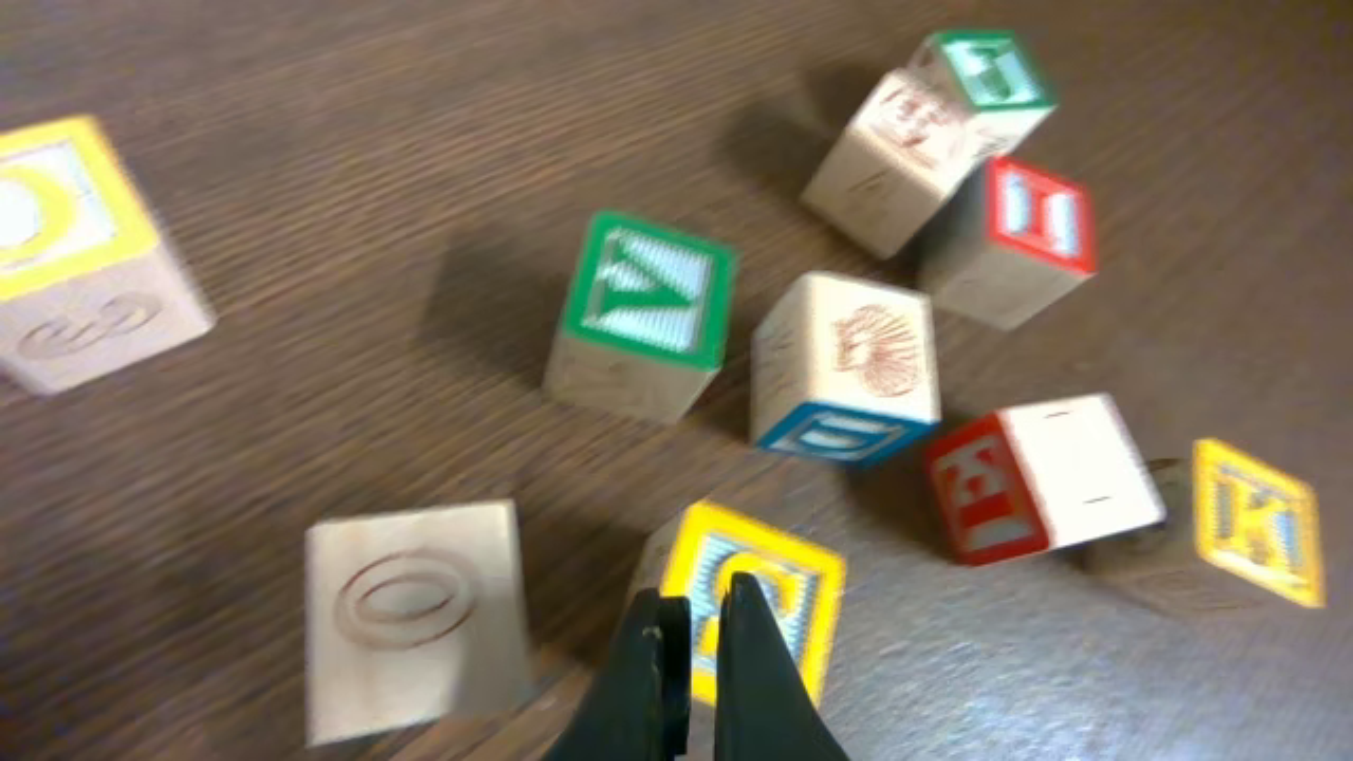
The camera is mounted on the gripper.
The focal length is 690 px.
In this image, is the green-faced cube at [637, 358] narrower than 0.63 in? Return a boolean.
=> False
